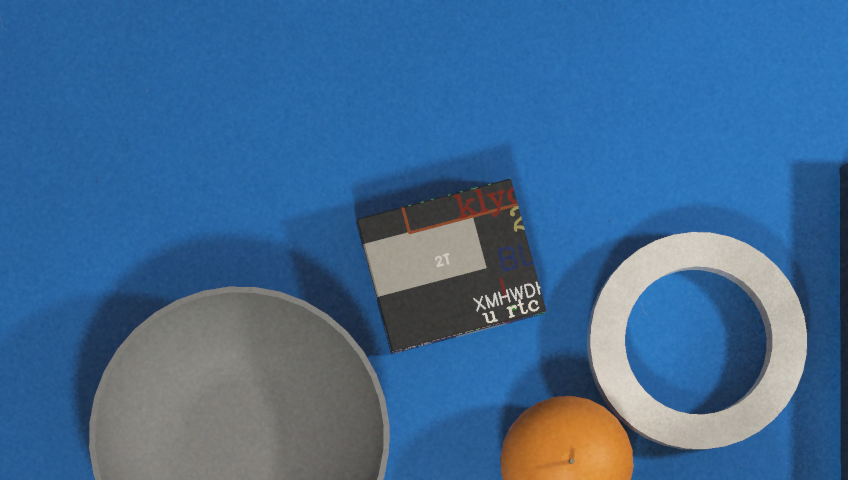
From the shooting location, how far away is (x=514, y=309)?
66.84 inches

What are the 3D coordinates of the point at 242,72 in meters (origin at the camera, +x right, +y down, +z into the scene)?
(-0.095, -0.087, 1.734)

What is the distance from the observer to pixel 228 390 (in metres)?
1.717

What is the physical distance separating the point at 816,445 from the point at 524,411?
0.159 metres

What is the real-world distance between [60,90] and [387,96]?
17.0cm

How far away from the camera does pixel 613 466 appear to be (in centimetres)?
166.7

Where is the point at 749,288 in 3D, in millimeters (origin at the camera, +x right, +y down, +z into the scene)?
(167, 25, 1711)

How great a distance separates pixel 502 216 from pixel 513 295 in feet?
0.134

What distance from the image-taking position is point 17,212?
1.725 metres

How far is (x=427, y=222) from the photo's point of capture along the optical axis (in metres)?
1.700

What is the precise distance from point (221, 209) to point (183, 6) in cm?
10.8

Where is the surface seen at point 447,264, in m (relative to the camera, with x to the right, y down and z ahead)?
(0.012, 0.013, 1.699)

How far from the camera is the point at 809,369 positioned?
5.674 feet

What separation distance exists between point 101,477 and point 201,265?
12.8 centimetres

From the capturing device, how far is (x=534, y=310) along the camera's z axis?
5.571 ft

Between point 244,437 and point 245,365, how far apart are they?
37 mm

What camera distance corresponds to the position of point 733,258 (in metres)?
1.709

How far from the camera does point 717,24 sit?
174.3 centimetres
